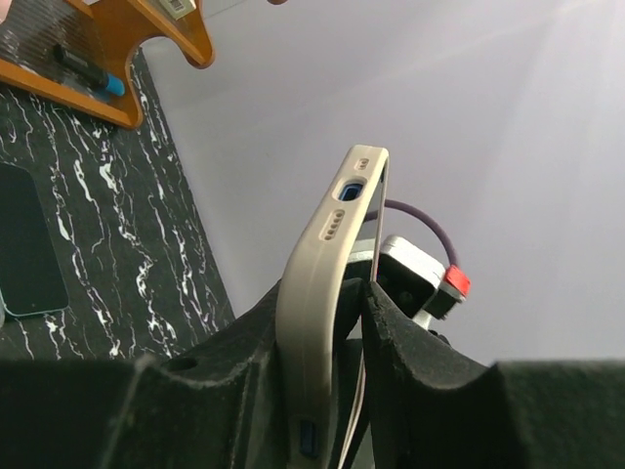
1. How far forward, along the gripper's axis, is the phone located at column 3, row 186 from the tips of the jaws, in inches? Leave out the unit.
7.7
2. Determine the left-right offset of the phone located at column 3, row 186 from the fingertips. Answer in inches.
11.8 to the left
